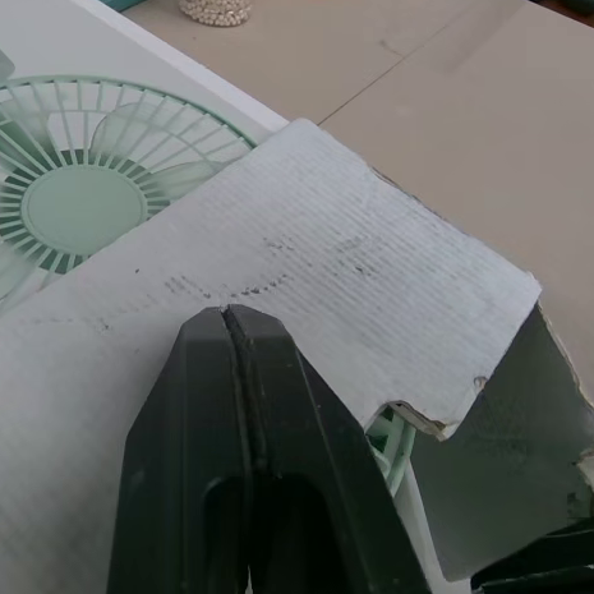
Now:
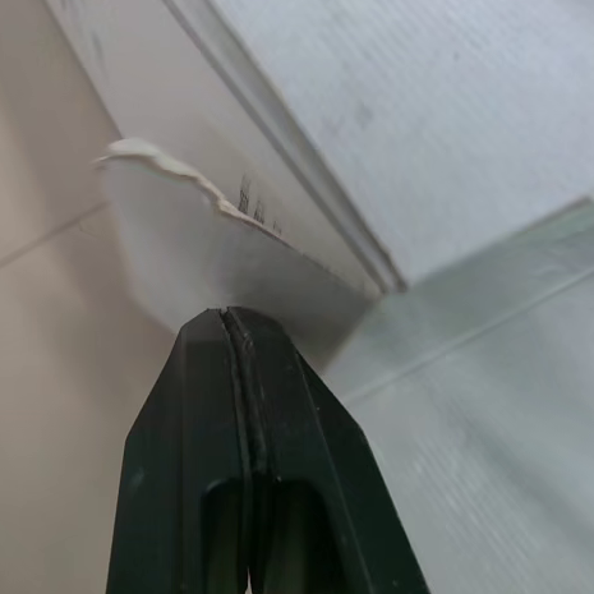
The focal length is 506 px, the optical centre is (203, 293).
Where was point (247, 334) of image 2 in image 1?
on the gripper
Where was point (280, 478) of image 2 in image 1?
on the gripper
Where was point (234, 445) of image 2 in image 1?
on the gripper
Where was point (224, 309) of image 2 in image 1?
moved
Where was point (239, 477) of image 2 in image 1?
on the gripper
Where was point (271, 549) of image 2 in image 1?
on the gripper
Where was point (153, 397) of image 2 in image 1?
on the gripper
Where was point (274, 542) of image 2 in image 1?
on the gripper
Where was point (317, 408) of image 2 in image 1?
on the gripper
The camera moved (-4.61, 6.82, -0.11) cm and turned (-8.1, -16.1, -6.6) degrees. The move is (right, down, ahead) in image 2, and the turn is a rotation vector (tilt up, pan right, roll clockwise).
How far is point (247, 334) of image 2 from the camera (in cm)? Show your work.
Same point in image 1: it moves with the camera, so can't triangulate
Depth by eye ≈ 8.0 cm
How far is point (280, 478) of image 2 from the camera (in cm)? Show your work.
Same point in image 1: it moves with the camera, so can't triangulate
Depth by eye ≈ 5.7 cm
